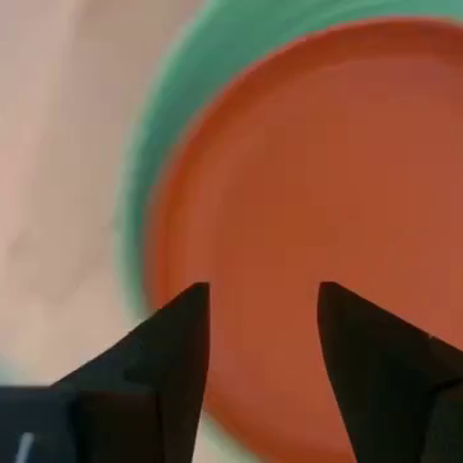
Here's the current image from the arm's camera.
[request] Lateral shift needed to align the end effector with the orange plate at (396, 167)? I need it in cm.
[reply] right 7.0cm
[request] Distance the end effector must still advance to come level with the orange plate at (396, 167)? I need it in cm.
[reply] 10.1cm
